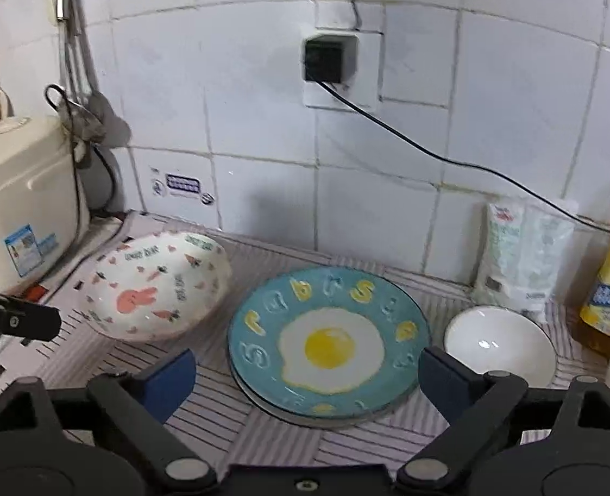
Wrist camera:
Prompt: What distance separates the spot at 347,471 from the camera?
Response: about 5.7 cm

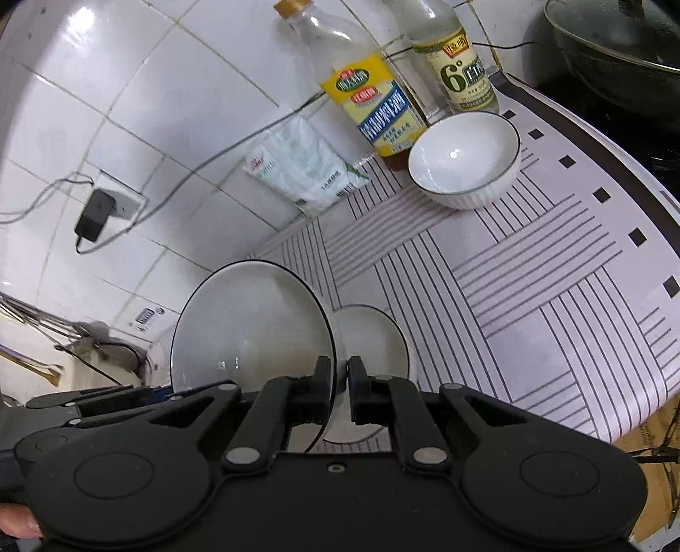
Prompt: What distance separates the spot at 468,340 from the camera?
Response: about 25.8 cm

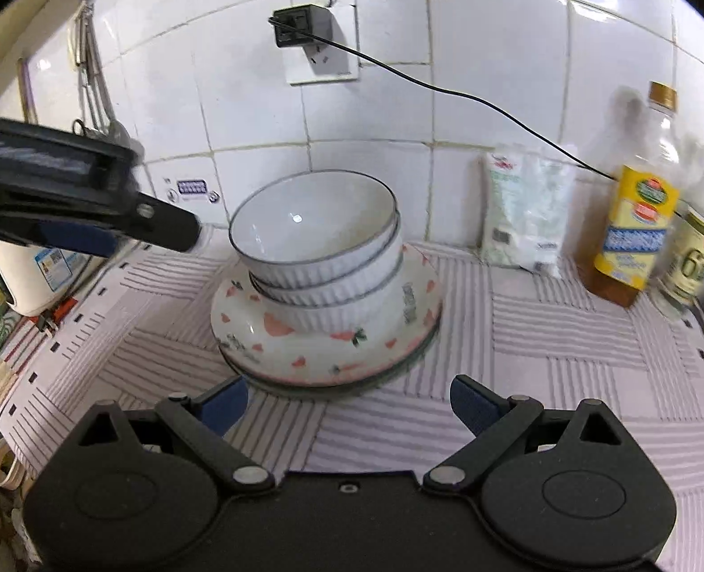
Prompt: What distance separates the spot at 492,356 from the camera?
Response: about 26.6 cm

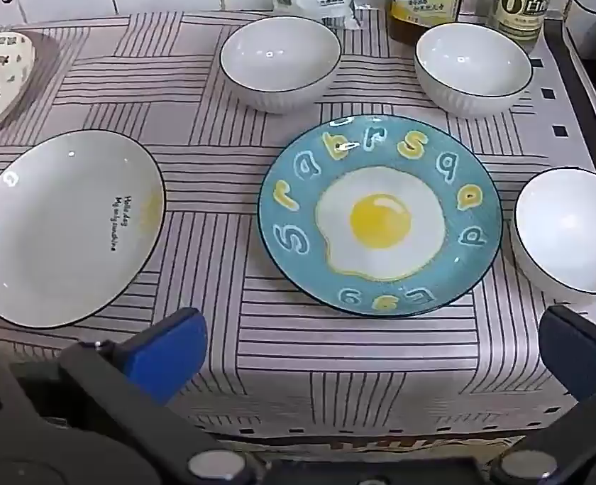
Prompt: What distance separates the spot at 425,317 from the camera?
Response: about 39.5 cm

